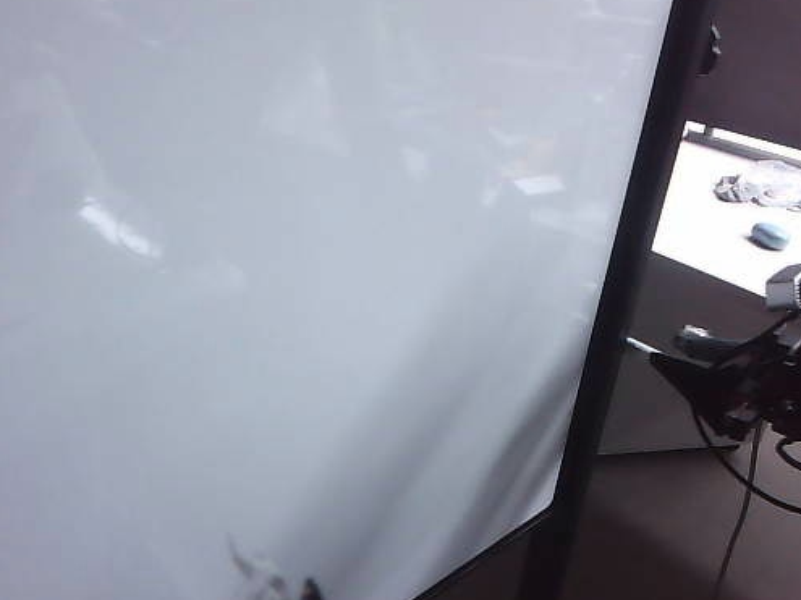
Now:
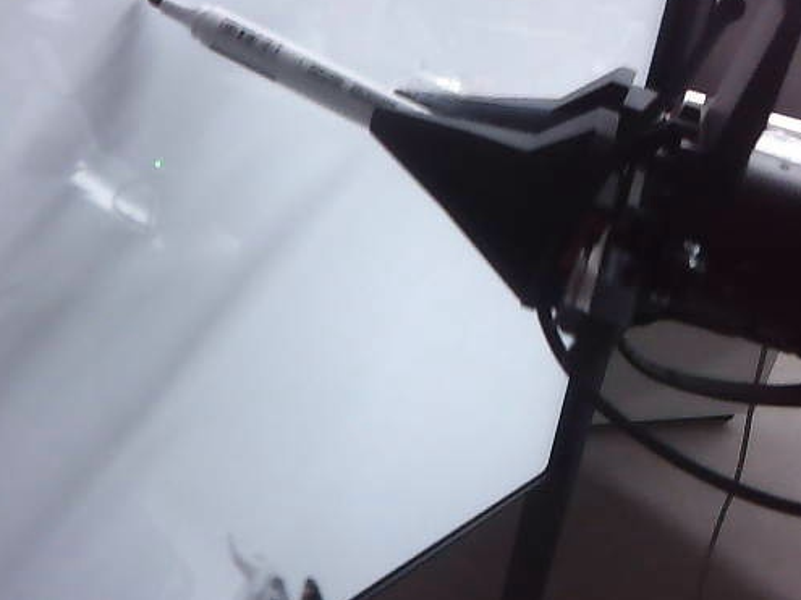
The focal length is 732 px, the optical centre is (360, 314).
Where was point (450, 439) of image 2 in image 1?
[456, 472]
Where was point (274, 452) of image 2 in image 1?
[279, 487]
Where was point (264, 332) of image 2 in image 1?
[270, 365]
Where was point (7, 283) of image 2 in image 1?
[12, 318]
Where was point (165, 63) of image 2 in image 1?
[174, 98]
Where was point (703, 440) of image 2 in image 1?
[707, 471]
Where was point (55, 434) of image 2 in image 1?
[59, 471]
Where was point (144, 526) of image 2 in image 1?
[148, 565]
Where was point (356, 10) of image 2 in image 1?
[362, 45]
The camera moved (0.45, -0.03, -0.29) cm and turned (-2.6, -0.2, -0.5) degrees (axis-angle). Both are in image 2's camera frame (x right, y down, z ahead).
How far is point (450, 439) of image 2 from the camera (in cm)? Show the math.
Match in image 1: (456, 472)
Lens distortion: small
With the camera's turn undone = (456, 472) rotated by (2.6, 0.2, 0.5) degrees = (457, 438)
Parallax in x = 457 - 450 = 7 px, too small to triangulate
Depth ~ 57.7 cm
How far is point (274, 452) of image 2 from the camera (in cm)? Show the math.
Match in image 1: (279, 487)
Lens distortion: small
With the camera's turn undone = (279, 487) rotated by (2.6, 0.2, 0.5) degrees = (281, 452)
Parallax in x = 281 - 274 = 7 px, too small to triangulate
Depth ~ 44.4 cm
